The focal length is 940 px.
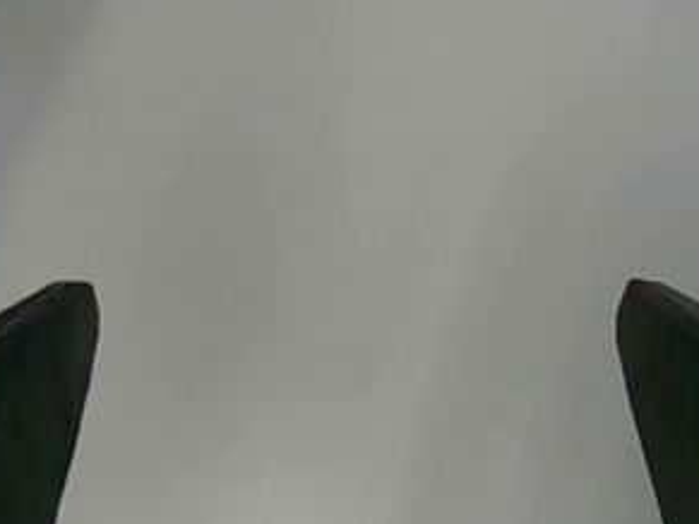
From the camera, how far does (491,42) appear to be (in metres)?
0.478

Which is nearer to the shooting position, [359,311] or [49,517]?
[49,517]

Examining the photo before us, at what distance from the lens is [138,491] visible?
1.496 ft

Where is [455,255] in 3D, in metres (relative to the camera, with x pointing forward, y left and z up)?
(0.448, -0.050, 0.003)

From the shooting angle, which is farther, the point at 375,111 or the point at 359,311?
the point at 375,111

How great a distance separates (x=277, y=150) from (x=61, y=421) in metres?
0.363

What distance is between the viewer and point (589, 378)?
41.4cm

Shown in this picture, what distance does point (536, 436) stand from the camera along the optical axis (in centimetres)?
41.3

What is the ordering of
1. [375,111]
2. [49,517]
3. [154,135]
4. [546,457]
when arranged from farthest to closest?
[154,135], [375,111], [546,457], [49,517]

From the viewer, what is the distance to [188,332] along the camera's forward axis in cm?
47.4

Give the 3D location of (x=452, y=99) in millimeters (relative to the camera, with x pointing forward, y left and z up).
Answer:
(474, -53, 83)

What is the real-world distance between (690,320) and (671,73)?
355 mm

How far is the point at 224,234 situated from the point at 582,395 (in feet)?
0.638

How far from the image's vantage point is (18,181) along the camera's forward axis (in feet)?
1.746

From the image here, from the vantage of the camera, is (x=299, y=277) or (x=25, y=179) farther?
(x=25, y=179)

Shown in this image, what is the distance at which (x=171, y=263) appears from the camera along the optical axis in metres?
0.488

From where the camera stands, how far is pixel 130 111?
0.526m

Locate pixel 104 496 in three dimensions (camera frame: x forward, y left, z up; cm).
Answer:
(46.0, 11.7, -11.1)

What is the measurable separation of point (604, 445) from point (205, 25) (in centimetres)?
31.3

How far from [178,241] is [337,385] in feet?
0.384

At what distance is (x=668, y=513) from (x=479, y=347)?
30.0cm

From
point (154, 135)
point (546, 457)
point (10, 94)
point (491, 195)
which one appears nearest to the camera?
point (546, 457)

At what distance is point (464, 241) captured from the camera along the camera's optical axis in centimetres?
44.9
